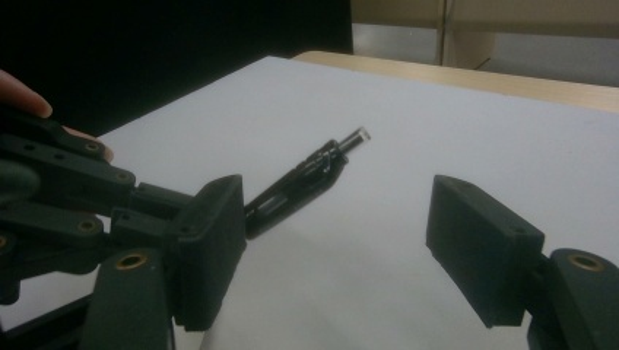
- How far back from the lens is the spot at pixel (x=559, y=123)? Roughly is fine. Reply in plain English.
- Relative to the camera, the spot at pixel (x=559, y=123) sits at a depth of 11 in.
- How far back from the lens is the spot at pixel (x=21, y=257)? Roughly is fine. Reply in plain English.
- Relative to the camera, the spot at pixel (x=21, y=257) sits at a depth of 4 in.
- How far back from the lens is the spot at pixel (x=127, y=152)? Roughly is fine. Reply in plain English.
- Relative to the camera, the spot at pixel (x=127, y=152) sits at a depth of 15 in.
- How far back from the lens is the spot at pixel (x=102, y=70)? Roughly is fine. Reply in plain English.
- Relative to the camera, the spot at pixel (x=102, y=70) sits at a depth of 28 in.
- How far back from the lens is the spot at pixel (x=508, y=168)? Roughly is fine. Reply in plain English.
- Relative to the camera, the spot at pixel (x=508, y=168) sits at a depth of 9 in.
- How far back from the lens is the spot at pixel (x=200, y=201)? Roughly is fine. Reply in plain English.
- Relative to the camera, the spot at pixel (x=200, y=201) sits at a depth of 3 in.
